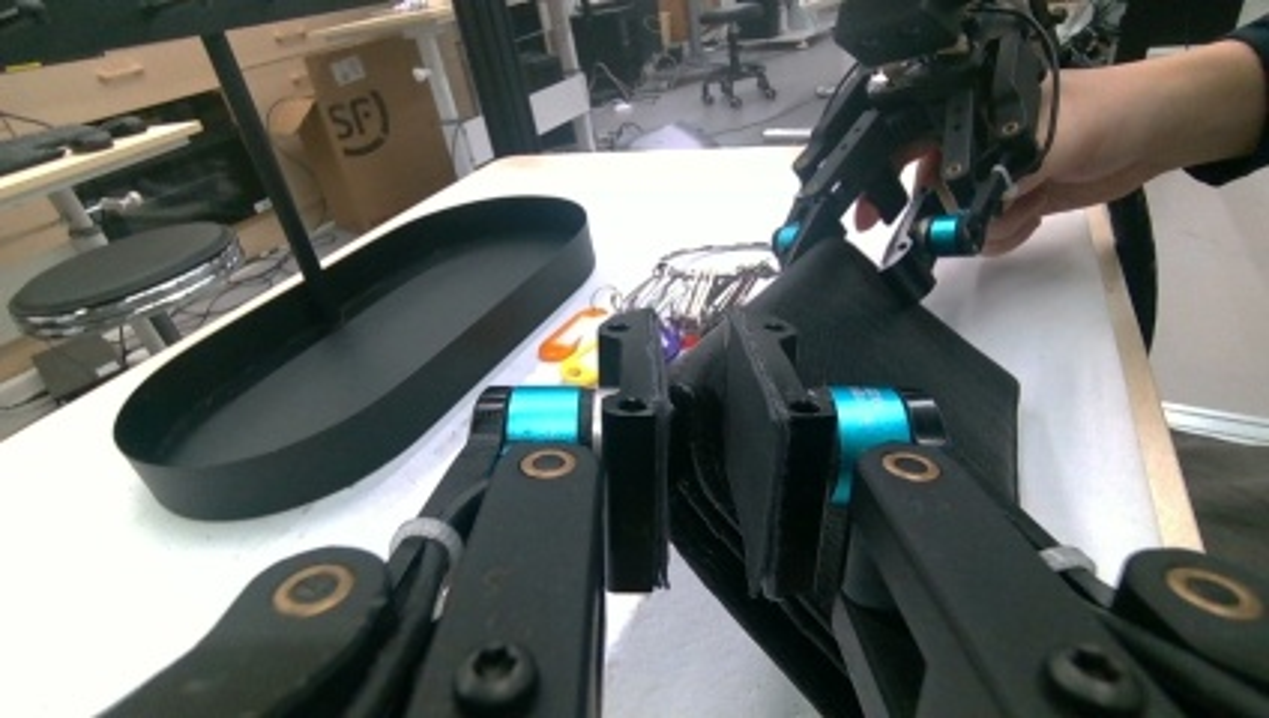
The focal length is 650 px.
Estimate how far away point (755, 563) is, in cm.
8.9
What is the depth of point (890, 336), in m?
0.210
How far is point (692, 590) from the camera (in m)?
0.204
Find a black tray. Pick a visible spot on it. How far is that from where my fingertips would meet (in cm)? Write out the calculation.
Where the fingertips would meet: at (694, 394), depth ≈ 11.2 cm
Black tray: at (282, 408), depth ≈ 33.4 cm
Forward = object depth − fingertip depth = 33.4 − 11.2 = 22.2 cm
Right of the fingertips ≈ -19.1 cm
Down from the fingertips ≈ 2.0 cm
Distance = √(forward² + right² + down²) = √(22.2² + (-19.1)² + 2.0²) = 29.4 cm
